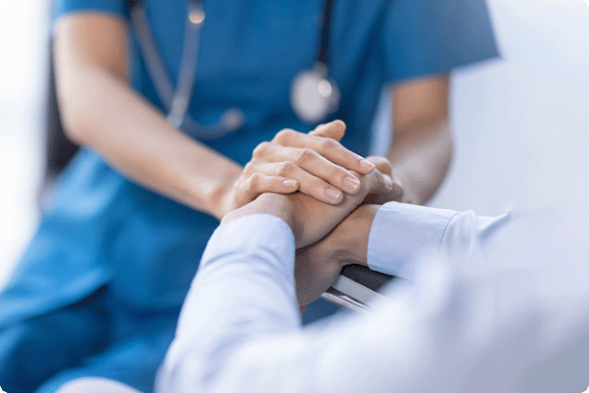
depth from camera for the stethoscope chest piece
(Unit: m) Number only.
0.897
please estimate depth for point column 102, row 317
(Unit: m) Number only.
0.830
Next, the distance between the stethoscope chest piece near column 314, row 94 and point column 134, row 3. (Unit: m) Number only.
0.249
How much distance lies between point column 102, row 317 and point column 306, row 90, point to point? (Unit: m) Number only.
0.356
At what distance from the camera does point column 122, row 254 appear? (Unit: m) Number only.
0.844
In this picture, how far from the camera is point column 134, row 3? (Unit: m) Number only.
0.913
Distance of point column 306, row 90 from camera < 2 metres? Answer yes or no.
Yes.
